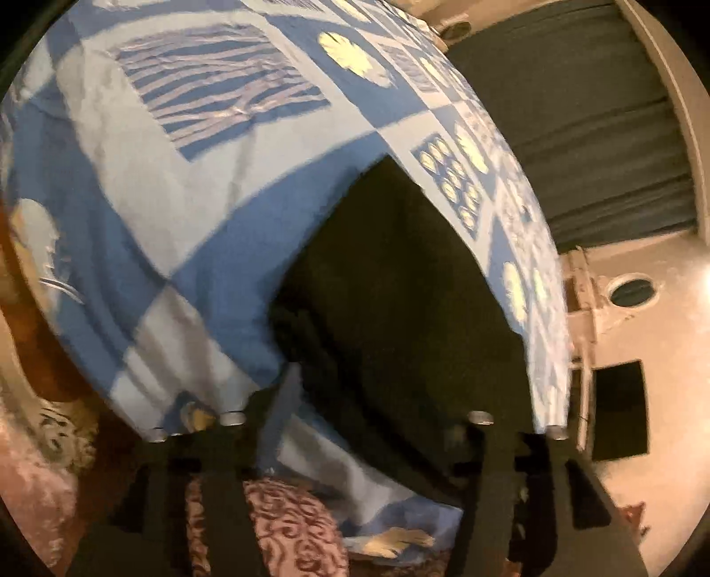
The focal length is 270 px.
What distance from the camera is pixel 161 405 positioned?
0.384 feet

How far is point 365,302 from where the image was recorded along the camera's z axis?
0.513 ft

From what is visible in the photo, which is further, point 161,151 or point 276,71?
point 276,71

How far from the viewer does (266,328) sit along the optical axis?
0.130 m

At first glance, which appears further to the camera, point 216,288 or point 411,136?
point 411,136

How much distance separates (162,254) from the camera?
10.3 cm

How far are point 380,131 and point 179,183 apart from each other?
0.720ft

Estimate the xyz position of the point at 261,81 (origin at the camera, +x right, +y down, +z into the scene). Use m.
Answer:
(-0.073, -0.168, 0.153)

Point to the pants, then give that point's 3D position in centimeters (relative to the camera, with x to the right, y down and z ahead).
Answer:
(399, 289), at (2.8, -0.6, 17.4)

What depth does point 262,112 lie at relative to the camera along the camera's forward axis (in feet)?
0.494

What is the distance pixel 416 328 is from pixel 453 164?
32.2 cm

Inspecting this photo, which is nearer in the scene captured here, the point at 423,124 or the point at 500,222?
the point at 423,124

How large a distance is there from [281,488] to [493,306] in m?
0.250

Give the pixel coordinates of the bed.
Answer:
[177, 213]

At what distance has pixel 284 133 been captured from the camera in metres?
0.160

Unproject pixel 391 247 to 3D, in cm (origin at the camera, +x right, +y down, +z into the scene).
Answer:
(2.3, -3.3, 17.5)

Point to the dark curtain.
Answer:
[577, 111]

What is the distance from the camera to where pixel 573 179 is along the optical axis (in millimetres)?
1984

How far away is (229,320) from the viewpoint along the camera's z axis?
119mm

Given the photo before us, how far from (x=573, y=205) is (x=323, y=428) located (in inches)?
131.17
